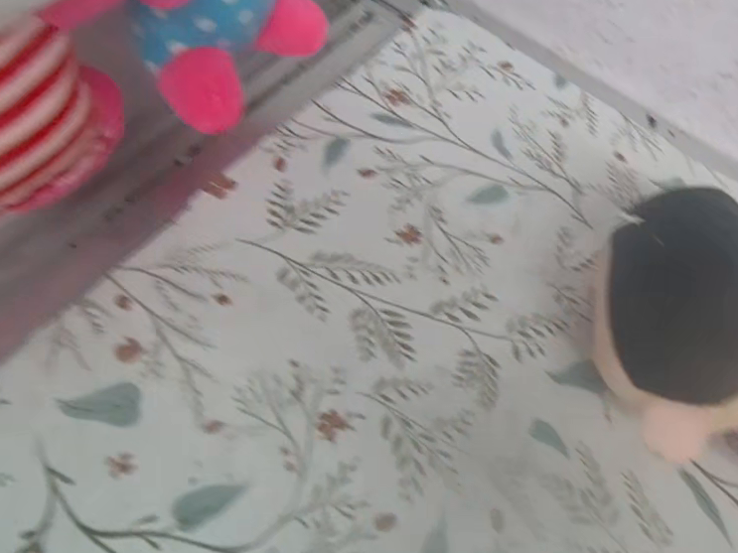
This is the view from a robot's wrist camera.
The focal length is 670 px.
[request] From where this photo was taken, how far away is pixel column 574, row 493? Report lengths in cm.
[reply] ~29.7 centimetres
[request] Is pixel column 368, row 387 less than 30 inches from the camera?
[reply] yes
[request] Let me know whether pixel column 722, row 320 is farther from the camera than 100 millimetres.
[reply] yes
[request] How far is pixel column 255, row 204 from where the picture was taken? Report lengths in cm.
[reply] ~36.6 centimetres
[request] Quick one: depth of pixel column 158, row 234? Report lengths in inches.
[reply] ~13.8 inches
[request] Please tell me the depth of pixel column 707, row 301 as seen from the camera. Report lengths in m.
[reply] ~0.245 metres
